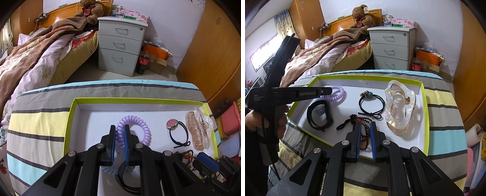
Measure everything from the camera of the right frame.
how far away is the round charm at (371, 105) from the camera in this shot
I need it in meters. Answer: 0.181 m
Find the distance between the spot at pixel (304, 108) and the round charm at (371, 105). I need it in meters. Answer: 0.177 m
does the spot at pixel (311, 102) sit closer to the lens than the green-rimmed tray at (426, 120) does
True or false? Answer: False
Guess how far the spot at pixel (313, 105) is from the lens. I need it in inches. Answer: 6.9 in
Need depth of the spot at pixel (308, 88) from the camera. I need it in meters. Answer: 0.107 m
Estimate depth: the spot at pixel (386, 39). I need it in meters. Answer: 0.688 m
